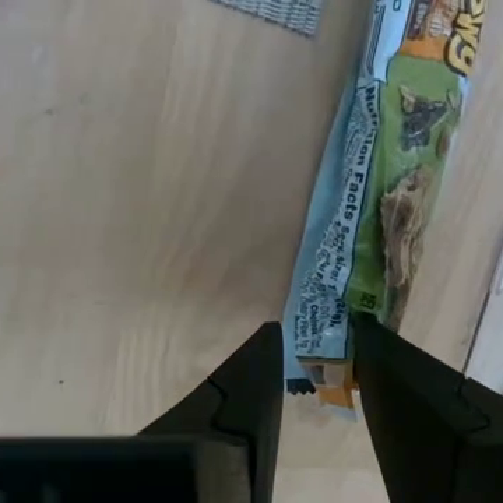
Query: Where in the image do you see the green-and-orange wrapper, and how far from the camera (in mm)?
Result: (396, 196), 105 millimeters
